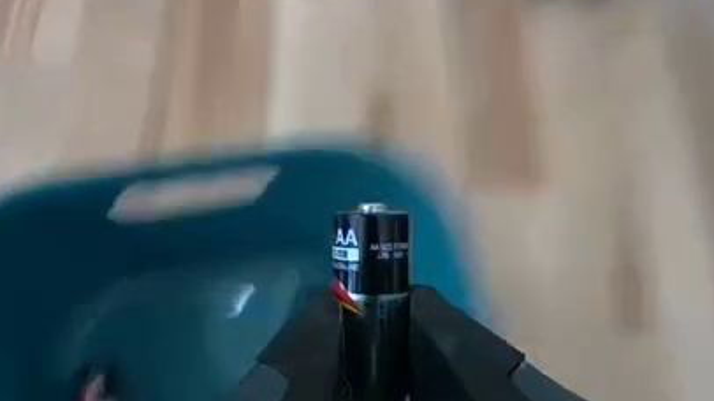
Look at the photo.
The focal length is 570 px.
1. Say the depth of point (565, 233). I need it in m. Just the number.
0.255
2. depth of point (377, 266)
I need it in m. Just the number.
0.093
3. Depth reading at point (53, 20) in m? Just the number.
0.236
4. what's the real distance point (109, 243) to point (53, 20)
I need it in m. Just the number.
0.111
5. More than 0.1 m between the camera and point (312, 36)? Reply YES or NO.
YES.
